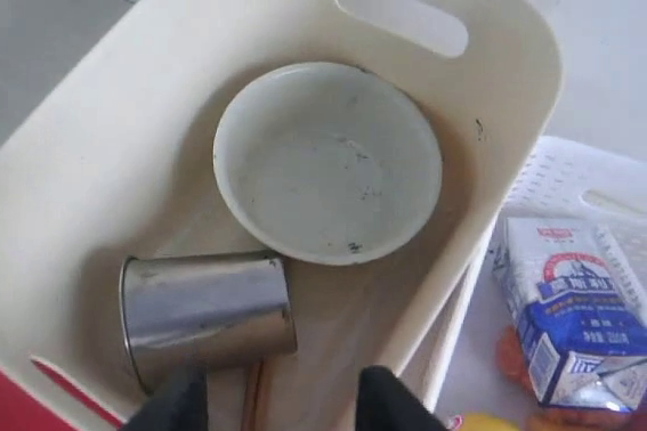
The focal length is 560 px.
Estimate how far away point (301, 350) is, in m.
0.327
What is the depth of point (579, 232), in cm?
29.7
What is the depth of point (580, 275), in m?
0.268
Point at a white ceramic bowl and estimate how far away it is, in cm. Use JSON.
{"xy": [329, 159], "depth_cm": 36.2}
